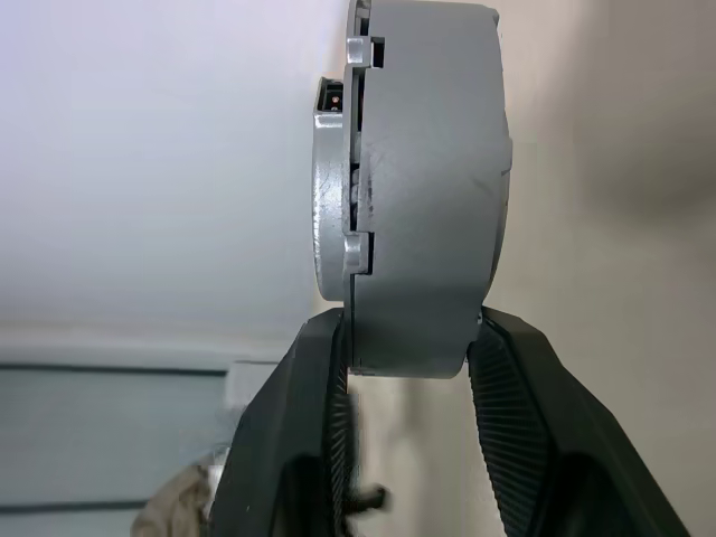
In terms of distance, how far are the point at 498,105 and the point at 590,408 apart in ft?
0.170

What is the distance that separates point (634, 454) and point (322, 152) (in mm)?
68

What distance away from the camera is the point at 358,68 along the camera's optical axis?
0.080m

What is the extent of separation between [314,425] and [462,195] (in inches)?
1.75

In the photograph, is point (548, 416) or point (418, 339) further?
point (418, 339)

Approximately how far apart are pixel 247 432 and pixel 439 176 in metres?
0.051

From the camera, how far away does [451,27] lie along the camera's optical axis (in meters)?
0.083

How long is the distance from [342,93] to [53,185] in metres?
1.012

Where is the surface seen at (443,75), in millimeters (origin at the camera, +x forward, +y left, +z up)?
(79, -16, 35)

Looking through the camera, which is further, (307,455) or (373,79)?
(373,79)

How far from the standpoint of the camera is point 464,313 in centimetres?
8.3

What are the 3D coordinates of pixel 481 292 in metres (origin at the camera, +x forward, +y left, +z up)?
(0.080, -0.023, -0.004)

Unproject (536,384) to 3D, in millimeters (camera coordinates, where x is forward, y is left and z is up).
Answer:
(67, -28, -17)

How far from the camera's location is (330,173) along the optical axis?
0.080 m

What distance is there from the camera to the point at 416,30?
0.271 feet

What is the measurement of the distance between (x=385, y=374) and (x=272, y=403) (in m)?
0.034

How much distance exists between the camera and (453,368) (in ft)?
0.300

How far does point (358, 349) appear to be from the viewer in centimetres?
8.9

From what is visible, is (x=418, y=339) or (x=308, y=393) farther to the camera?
(x=418, y=339)

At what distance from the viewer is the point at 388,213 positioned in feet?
0.248

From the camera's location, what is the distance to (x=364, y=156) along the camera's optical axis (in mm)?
75
